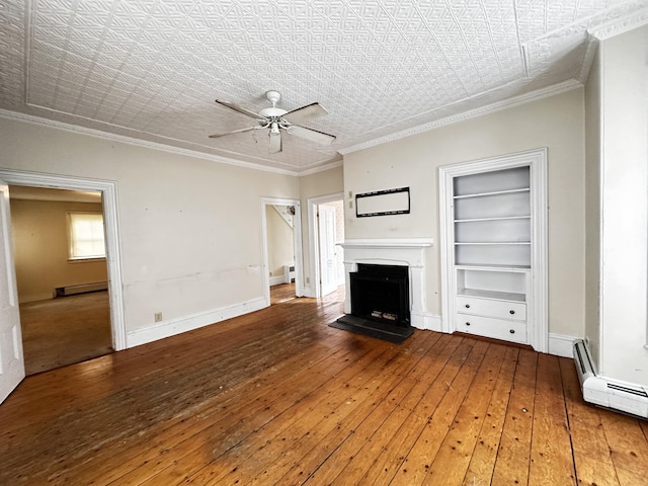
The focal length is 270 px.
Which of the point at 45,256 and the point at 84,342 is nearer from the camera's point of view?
the point at 84,342

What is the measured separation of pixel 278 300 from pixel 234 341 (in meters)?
2.17

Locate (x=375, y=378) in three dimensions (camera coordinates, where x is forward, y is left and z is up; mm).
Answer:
(2514, -482, -1275)

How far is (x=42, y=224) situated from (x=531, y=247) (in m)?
9.97

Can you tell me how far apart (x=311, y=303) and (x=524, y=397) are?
3704mm

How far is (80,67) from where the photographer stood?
6.97 ft

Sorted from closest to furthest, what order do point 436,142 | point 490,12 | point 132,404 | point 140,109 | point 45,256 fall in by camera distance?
point 490,12 < point 132,404 < point 140,109 < point 436,142 < point 45,256

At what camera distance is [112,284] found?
11.1 feet

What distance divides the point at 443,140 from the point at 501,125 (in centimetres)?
62

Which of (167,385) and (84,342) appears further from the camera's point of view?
(84,342)

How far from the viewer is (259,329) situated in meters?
3.94

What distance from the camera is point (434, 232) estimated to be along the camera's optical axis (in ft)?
11.6

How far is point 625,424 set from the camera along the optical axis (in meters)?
1.80

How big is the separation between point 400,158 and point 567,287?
2.41m

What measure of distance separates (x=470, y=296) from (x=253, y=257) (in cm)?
353

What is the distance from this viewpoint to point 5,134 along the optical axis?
2709mm

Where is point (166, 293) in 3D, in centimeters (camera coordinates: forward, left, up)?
(384, 227, -72)

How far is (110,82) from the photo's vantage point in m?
2.34

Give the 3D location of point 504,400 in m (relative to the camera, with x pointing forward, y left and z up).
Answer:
(2.11, -1.43, -1.25)

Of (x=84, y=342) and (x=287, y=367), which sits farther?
(x=84, y=342)

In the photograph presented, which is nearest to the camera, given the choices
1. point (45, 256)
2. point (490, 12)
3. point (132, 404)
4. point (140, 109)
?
point (490, 12)

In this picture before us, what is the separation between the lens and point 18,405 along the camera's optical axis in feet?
7.50

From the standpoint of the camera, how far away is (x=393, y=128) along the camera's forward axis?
357 cm
